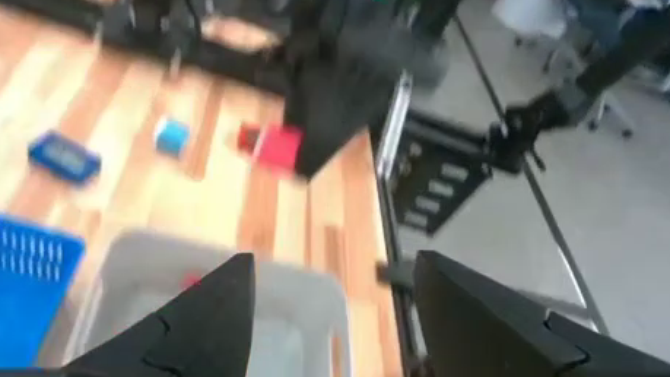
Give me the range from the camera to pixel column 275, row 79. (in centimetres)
71.9cm or so.

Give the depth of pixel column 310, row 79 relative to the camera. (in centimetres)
About 29.7cm.

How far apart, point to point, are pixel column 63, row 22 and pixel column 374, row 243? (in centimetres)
Roughly 52.0cm in a straight line.

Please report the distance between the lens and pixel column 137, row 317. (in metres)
Roughly 0.390m.

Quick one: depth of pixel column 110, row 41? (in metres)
Its depth is about 0.631m.

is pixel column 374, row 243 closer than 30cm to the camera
No

